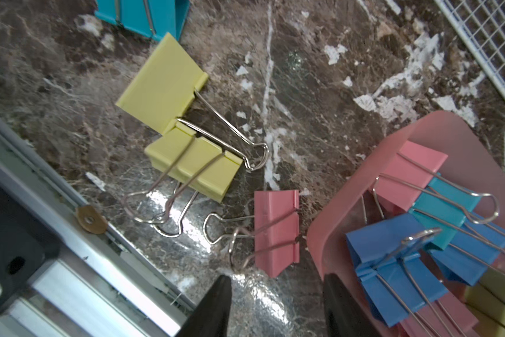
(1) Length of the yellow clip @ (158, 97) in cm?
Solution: 4.9 centimetres.
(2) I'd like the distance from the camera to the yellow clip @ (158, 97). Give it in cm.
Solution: The yellow clip @ (158, 97) sits about 12.1 centimetres away.
